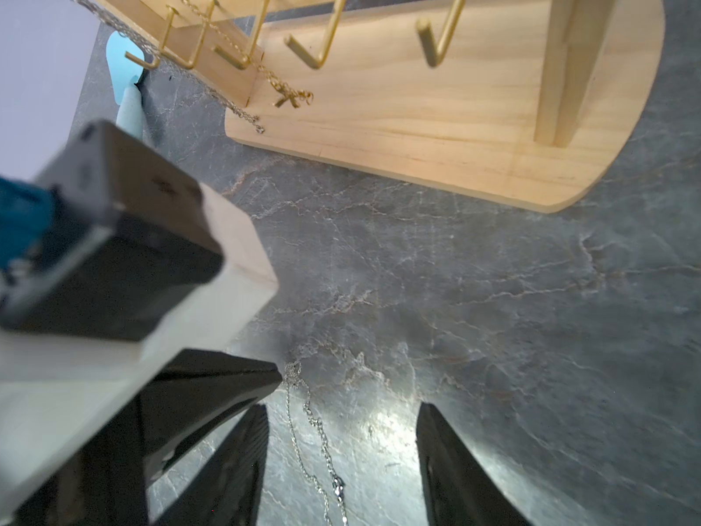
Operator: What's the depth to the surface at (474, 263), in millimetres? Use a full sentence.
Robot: Looking through the camera, the surface at (474, 263) is about 141 mm away.
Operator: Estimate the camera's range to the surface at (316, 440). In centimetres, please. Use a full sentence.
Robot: The range from the camera to the surface at (316, 440) is 17.1 cm.
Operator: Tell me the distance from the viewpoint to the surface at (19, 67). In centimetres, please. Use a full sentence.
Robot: From the viewpoint of this photo, the surface at (19, 67) is 44.7 cm away.
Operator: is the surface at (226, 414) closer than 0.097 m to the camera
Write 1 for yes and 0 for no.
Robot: 0
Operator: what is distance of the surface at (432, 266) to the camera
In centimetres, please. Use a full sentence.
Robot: The camera sees the surface at (432, 266) at a depth of 15.1 cm.
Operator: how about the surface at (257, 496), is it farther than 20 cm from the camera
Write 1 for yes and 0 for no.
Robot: 0
